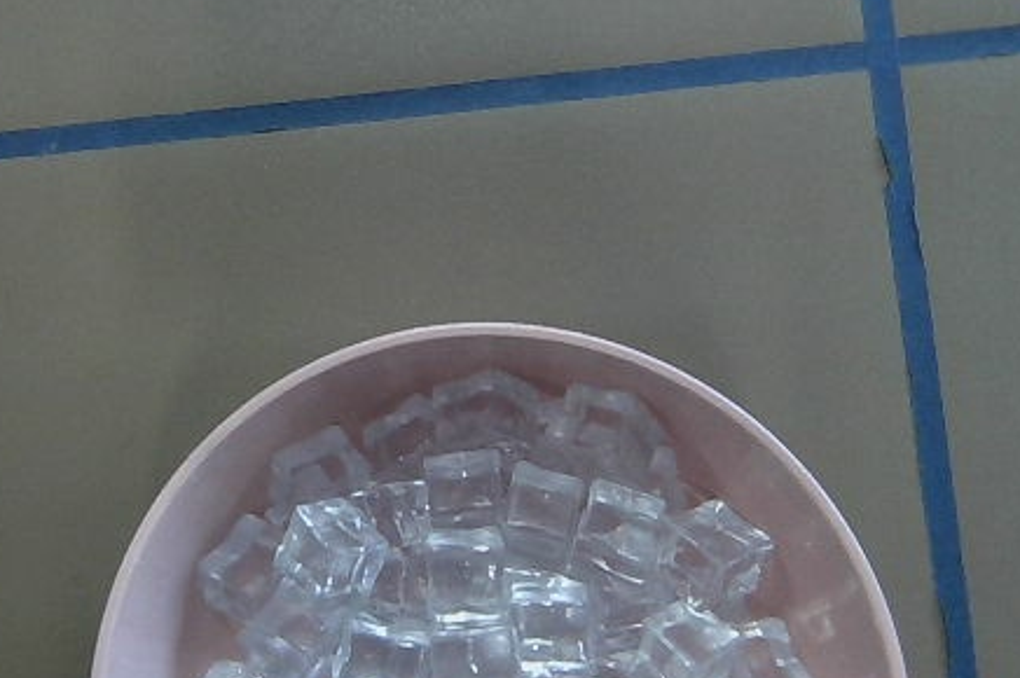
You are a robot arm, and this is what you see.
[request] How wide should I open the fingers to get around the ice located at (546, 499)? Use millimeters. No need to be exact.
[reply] 19
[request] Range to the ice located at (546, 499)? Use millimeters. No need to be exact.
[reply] 313
